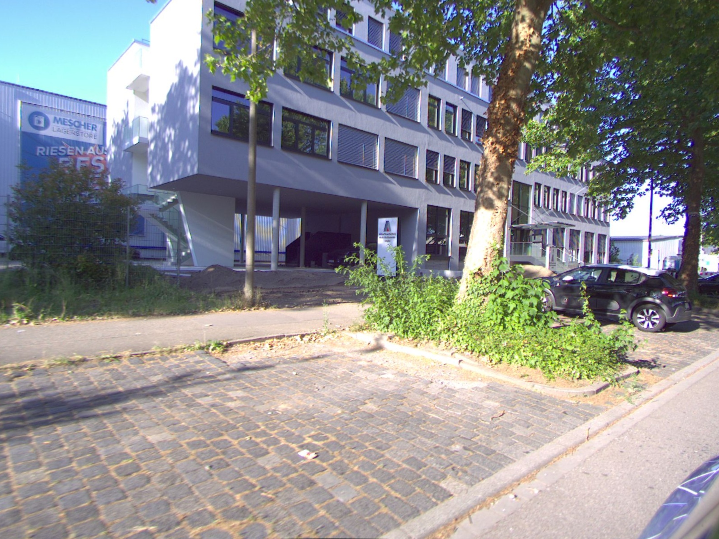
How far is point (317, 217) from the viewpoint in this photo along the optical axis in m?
34.3

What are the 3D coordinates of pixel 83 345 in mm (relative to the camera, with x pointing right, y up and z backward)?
(-3638, -965, -5694)

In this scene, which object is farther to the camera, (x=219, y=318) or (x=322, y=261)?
(x=322, y=261)

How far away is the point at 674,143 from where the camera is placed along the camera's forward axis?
19.3 m

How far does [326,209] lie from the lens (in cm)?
3131

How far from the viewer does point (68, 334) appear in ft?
20.5

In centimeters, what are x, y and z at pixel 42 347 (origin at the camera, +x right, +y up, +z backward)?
(-400, -96, -543)

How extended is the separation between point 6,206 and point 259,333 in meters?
7.15

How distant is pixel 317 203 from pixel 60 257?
18.3 m

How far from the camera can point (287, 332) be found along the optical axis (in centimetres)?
730

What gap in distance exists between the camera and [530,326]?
643 centimetres

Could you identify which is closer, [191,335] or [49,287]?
[191,335]

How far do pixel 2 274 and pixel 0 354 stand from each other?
4.98m

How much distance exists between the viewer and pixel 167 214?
25.1m

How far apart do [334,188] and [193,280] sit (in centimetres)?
1025

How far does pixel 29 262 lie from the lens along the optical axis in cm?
935

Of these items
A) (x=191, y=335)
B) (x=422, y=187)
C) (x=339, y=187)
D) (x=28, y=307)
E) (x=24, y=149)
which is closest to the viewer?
(x=191, y=335)

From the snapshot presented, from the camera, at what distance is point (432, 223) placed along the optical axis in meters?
31.3

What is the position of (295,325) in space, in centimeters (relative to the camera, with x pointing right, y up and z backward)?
(-114, -97, -790)

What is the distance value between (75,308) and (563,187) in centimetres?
4097

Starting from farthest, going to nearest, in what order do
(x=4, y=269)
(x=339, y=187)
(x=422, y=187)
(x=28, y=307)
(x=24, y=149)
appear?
(x=24, y=149)
(x=422, y=187)
(x=339, y=187)
(x=4, y=269)
(x=28, y=307)

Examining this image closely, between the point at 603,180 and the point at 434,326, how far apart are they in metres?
18.4

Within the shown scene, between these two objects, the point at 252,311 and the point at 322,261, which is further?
the point at 322,261
